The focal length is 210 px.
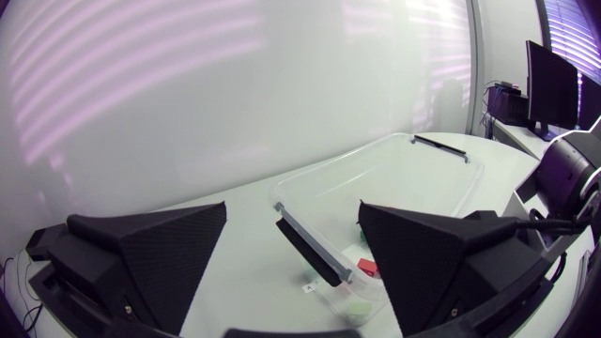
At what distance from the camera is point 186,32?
0.42 m

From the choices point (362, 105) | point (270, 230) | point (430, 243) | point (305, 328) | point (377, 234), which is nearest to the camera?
point (430, 243)

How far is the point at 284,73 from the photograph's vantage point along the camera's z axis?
55.7cm

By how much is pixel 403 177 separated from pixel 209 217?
0.39 m

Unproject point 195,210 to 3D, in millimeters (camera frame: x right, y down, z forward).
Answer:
(-37, 22, 75)

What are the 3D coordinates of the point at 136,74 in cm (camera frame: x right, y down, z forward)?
(-38.3, -19.4, 39.8)

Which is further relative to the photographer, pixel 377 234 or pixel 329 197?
pixel 329 197

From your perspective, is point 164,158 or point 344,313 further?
point 164,158

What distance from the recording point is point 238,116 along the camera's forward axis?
549 mm

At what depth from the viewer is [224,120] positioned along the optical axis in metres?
0.54

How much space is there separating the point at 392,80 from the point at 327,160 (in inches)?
15.93

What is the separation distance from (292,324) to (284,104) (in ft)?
1.71

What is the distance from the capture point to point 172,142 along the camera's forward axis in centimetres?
49.5

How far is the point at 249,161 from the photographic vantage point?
0.60 m

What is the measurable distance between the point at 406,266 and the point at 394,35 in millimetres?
856

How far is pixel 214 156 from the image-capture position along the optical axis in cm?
55.6

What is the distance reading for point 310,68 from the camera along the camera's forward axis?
580mm

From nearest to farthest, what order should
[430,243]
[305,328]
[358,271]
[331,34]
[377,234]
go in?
[430,243] → [377,234] → [358,271] → [305,328] → [331,34]

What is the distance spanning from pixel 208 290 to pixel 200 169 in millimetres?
342

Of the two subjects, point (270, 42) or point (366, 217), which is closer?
point (366, 217)

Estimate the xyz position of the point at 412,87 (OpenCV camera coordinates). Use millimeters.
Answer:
(524, -283, 786)

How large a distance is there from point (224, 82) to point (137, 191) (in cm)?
39.6

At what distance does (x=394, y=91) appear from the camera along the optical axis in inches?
29.43
